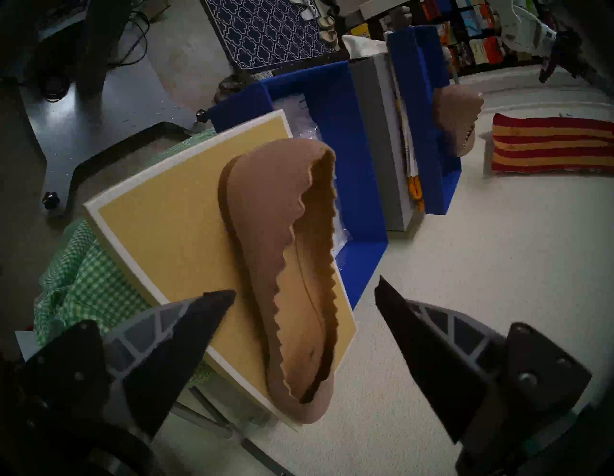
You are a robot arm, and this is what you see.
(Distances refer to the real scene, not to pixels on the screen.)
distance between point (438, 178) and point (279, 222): 13.7in.
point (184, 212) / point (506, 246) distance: 19.2in.
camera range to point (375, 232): 16.1in.
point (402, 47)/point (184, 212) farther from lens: Point (402, 47).
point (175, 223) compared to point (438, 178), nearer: Point (175, 223).
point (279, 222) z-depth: 4.7in.
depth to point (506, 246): 14.3in.
